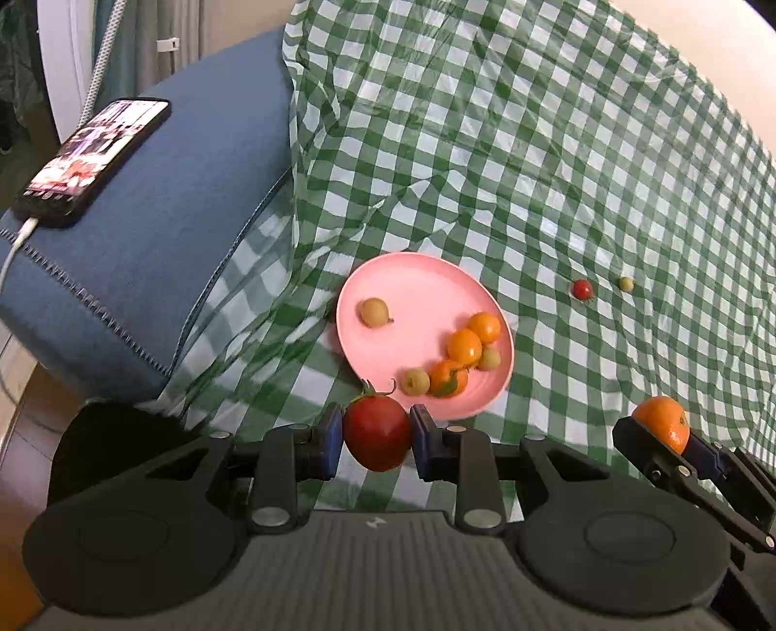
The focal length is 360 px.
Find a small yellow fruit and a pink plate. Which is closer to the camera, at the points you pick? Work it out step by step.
Small yellow fruit: pixel (373, 312), depth: about 36.5 cm
Pink plate: pixel (429, 296), depth: about 41.4 cm
Comparison: 36.5 < 41.4
Closer: small yellow fruit
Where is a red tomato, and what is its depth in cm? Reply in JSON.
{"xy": [583, 288], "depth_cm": 48.6}
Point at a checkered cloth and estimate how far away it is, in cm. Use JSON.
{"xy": [537, 145], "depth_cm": 53.0}
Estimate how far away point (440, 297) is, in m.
0.417
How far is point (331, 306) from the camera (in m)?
0.372
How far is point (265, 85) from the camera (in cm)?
33.6
